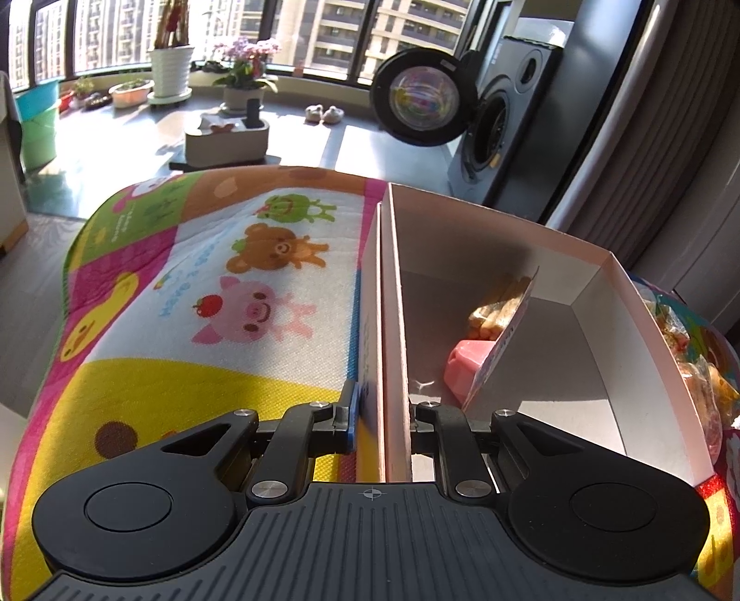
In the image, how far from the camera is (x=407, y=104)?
1440mm

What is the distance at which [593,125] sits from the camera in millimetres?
615

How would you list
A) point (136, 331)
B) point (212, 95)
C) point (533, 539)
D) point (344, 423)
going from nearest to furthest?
1. point (533, 539)
2. point (344, 423)
3. point (136, 331)
4. point (212, 95)

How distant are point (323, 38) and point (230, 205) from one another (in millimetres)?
2325

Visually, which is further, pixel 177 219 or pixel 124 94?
pixel 124 94

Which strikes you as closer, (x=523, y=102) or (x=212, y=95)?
(x=523, y=102)

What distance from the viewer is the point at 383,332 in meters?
0.142

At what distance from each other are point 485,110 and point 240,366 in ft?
5.078

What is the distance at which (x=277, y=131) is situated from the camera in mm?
1654

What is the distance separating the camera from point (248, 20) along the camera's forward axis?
1647mm

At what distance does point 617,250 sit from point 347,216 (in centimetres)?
80.3

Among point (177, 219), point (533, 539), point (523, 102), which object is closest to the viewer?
point (533, 539)

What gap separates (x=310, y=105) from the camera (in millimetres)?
2003

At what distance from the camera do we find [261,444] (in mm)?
87

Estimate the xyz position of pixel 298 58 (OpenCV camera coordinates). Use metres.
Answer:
(-0.528, -1.747, 1.952)

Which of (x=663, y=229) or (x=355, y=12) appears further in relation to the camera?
(x=355, y=12)

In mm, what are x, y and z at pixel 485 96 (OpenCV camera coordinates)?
(508, -942, 1294)

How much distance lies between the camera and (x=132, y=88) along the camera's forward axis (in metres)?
1.687

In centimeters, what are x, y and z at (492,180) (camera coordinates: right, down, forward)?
(42.6, -44.6, 112.8)

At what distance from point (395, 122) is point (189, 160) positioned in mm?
1017

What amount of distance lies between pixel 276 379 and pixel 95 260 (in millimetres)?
369

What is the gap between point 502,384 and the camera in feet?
0.664
